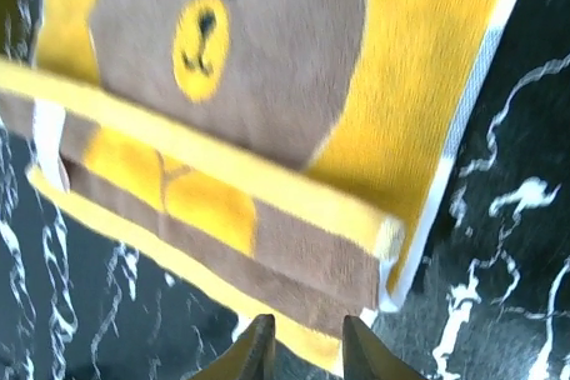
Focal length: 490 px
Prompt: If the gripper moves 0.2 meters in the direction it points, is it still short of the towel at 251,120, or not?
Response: no

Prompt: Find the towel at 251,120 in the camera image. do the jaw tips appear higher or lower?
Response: lower

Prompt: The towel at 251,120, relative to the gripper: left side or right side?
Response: left

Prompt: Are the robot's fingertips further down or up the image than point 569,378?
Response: up

